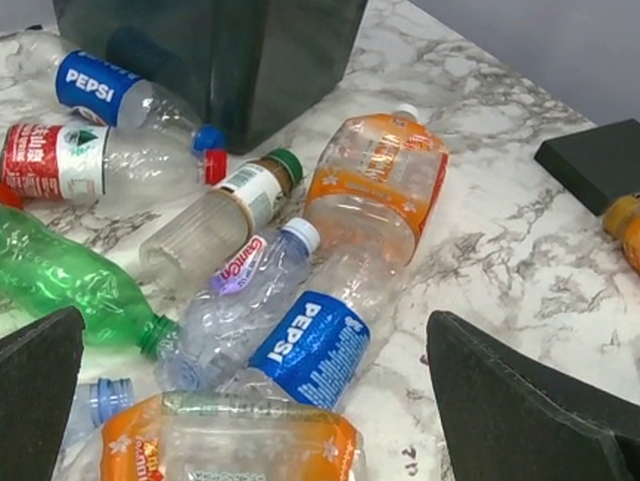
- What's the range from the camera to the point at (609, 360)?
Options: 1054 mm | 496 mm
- 496 mm
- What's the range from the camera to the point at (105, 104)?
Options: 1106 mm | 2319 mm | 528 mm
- 528 mm
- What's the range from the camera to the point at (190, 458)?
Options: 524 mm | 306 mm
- 306 mm
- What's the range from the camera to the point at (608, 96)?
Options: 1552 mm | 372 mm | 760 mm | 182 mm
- 760 mm
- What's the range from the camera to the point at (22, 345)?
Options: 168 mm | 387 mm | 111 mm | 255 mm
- 111 mm
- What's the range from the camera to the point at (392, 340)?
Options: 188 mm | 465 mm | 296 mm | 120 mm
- 465 mm
